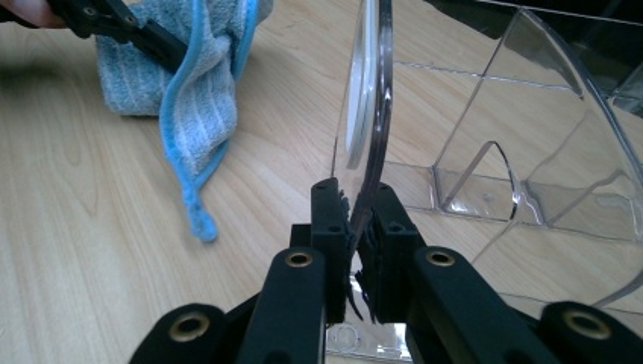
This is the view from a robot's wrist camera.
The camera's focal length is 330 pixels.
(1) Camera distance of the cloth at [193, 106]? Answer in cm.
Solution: 22.5
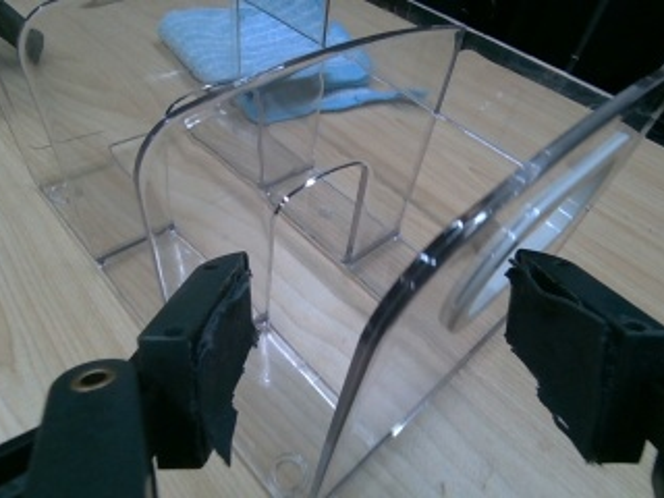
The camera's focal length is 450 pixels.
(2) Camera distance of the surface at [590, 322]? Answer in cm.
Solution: 6.9
